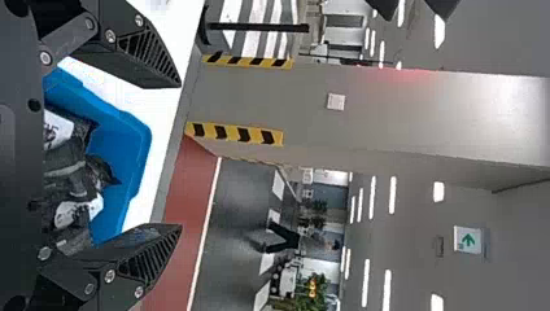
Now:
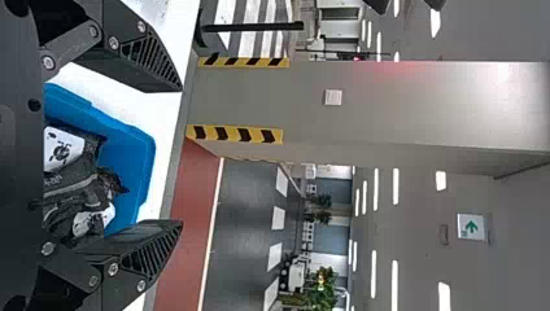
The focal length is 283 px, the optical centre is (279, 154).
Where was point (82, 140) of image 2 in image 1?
[71, 124]
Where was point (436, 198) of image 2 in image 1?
[433, 210]
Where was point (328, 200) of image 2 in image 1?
[324, 206]
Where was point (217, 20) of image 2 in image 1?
[222, 18]
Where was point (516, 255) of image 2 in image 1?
[513, 272]
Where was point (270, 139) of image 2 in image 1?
[270, 140]
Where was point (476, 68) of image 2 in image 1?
[481, 80]
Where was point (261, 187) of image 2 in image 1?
[257, 189]
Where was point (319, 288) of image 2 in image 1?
[310, 294]
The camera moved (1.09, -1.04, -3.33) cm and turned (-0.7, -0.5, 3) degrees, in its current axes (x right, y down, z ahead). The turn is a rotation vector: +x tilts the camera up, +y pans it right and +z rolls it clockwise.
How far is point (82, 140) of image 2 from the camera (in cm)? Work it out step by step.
Same point in image 1: (71, 124)
Lens distortion: small
Corrected for the turn = (71, 124) rotated by (0.7, 0.5, -3) degrees = (73, 132)
Parallax in x = 73 − 82 = -9 px, too small to triangulate
Depth ≈ 40.4 cm
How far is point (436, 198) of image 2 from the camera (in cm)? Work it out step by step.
Same point in image 1: (433, 210)
Lens distortion: small
Corrected for the turn = (433, 210) rotated by (0.7, 0.5, -3) degrees = (439, 198)
Parallax in x = 439 − 436 = 3 px, too small to triangulate
Depth ≈ 390.8 cm
